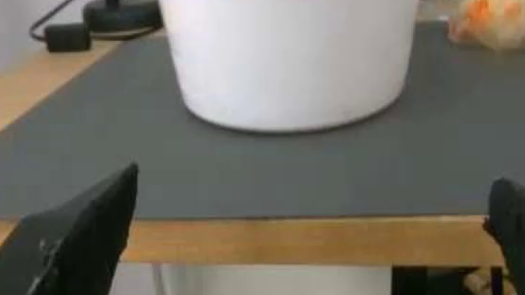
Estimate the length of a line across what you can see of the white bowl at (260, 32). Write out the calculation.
True size ~ 18.6 cm
Edge pixels: (168, 38), (413, 23)
Apparent size = sqrt((413 - 168)**2 + (38 - 23)**2) = 245 px
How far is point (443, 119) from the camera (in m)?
0.348
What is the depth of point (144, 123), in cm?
38.5
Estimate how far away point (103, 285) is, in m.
0.110
